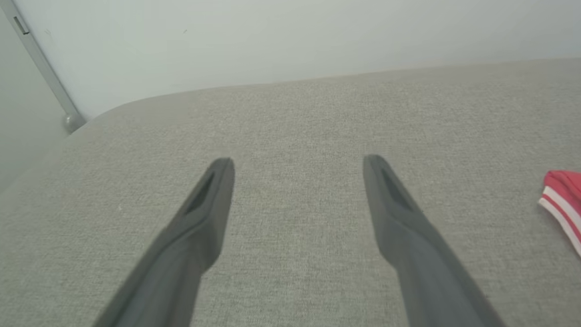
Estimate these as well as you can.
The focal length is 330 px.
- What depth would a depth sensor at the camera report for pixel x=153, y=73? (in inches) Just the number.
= 28.3
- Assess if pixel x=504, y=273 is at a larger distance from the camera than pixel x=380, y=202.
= yes
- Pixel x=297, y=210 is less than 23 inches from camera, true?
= yes
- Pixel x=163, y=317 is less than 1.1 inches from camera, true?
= no
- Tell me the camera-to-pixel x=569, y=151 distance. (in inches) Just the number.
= 9.2
